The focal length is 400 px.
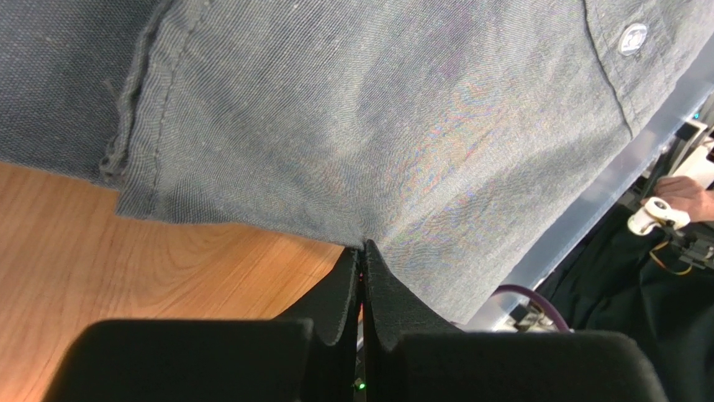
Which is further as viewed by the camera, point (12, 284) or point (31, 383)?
point (31, 383)

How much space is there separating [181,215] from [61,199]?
0.030 metres

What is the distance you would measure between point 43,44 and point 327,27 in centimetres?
6.3

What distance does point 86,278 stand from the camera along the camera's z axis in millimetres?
118

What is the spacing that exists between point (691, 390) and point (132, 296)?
1.117m

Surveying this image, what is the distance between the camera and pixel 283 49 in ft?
0.345

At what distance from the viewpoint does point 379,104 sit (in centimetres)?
13.5

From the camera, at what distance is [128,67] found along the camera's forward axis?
0.089m

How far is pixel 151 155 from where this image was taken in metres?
0.102

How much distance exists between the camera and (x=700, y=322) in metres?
0.859

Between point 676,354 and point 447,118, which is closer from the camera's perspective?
point 447,118

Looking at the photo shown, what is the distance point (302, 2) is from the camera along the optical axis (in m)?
0.101

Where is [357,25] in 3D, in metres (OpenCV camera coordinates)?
(0.000, -0.050, 0.114)

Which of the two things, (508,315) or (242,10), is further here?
(508,315)

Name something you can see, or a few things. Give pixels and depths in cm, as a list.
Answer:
- grey cloth (380, 113): 13.8 cm

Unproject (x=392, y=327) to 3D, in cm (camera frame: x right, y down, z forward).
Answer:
(0.7, 2.3, 7.4)

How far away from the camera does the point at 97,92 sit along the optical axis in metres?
0.088

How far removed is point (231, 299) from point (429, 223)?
92mm
